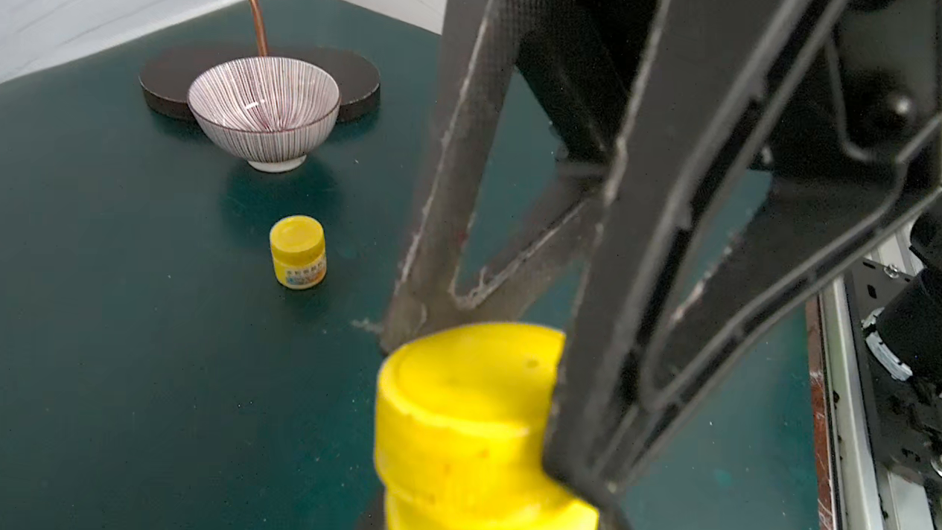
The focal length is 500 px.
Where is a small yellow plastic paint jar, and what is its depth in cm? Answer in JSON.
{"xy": [296, 237], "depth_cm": 32.2}
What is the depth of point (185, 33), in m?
0.564
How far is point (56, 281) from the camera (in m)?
0.314
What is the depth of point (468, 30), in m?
0.084
